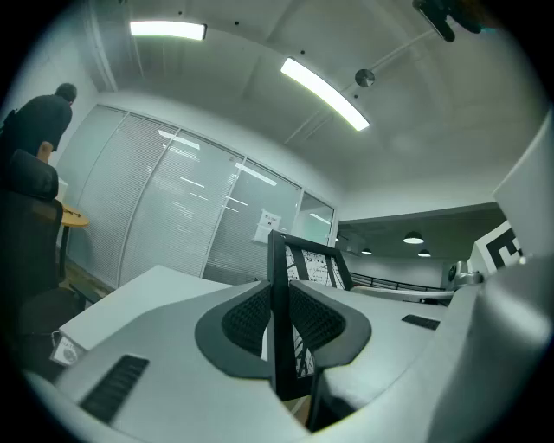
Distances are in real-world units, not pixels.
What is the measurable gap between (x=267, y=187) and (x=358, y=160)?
2.451 metres

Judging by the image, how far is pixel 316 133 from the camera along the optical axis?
97.09 inches

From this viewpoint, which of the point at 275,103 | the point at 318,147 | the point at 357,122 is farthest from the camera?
the point at 318,147

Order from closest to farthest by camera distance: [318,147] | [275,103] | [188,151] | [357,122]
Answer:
[357,122] → [188,151] → [275,103] → [318,147]

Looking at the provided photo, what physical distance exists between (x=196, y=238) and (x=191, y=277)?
0.672m

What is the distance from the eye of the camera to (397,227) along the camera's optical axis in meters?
4.909

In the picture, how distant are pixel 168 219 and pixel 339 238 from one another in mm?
5796

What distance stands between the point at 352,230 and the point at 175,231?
261.77 inches

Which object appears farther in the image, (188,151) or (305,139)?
(305,139)

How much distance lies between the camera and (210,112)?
5.545 feet

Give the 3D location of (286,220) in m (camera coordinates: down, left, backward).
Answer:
(0.002, -0.157, -2.208)

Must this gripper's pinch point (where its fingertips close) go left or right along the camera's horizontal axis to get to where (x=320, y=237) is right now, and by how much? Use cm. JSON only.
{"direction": "right", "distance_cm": 89.0}

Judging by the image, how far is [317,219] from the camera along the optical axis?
2.627 meters

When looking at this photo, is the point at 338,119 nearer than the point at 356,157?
Yes

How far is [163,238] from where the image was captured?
1.354 meters

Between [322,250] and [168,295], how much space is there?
967 mm

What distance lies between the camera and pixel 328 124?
2199 millimetres

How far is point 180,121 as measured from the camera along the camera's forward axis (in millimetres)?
1474

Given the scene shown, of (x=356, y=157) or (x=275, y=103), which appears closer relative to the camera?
(x=275, y=103)

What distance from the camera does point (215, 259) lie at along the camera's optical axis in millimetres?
1652

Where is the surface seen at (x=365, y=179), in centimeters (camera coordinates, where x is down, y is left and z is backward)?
(-90.8, -196.3, -253.5)

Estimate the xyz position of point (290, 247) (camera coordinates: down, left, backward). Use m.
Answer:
(0.030, -0.014, -0.142)

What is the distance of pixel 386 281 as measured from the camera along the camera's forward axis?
16.252ft

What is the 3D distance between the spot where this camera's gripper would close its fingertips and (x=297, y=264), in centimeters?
2.8

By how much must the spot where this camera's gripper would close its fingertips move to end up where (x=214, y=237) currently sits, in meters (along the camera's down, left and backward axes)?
(0.183, 0.865, -1.548)

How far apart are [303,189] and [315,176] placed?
49.2 centimetres

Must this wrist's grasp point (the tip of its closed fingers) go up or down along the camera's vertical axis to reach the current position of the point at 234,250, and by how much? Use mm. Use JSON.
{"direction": "down", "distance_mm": 378}
